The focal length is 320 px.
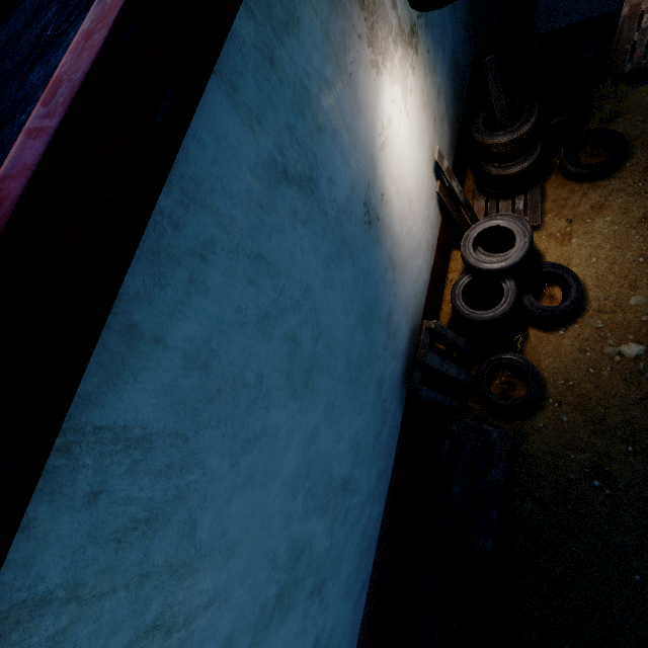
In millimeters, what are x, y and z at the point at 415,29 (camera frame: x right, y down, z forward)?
(755, -2424, 2670)

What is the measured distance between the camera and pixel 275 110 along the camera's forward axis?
141 cm

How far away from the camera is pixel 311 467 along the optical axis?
78.4 inches

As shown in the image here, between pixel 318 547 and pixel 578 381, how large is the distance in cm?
328

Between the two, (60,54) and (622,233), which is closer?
(60,54)

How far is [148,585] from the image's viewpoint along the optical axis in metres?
1.13

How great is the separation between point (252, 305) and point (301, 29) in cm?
130

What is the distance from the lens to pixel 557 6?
3.99 m

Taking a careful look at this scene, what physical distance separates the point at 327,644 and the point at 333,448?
1622 mm

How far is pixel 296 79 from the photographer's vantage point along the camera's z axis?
4.93ft

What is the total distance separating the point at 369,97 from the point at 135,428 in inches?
90.3

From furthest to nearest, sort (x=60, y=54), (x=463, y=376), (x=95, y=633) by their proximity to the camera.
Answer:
1. (x=463, y=376)
2. (x=60, y=54)
3. (x=95, y=633)

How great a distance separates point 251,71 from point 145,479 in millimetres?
1559

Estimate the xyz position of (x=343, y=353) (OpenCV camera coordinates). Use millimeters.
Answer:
(134, 202, 2195)

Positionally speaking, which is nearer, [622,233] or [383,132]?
[383,132]

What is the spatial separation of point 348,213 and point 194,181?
1.13 metres

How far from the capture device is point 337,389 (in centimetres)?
218

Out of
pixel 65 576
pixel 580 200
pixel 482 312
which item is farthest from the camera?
pixel 580 200

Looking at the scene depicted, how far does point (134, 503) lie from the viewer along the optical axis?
3.47 ft

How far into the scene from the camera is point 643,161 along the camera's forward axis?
3918 millimetres

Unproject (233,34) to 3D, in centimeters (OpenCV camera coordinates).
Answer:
(-33, -106, 119)

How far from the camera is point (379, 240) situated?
8.19 feet

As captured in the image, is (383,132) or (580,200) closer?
(383,132)
